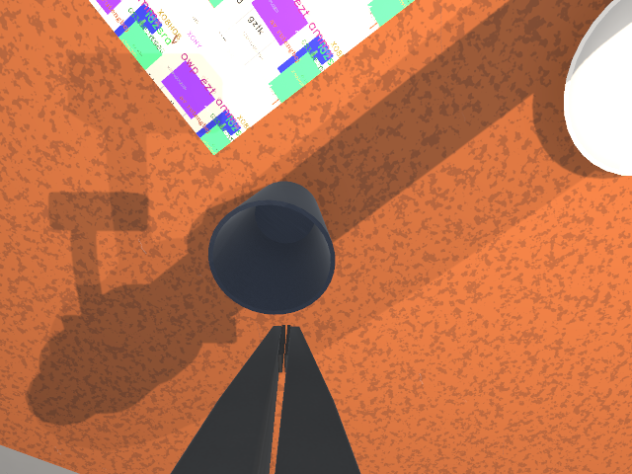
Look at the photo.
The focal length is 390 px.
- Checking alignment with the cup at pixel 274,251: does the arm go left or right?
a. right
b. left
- b
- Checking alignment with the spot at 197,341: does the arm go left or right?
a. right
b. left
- b
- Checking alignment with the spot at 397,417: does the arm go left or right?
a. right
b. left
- a
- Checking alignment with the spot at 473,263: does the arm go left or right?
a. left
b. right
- b
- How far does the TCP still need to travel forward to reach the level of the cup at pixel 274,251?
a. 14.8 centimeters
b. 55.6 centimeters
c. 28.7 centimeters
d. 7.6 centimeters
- a
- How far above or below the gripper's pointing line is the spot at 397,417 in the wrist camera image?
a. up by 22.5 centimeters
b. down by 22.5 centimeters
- b
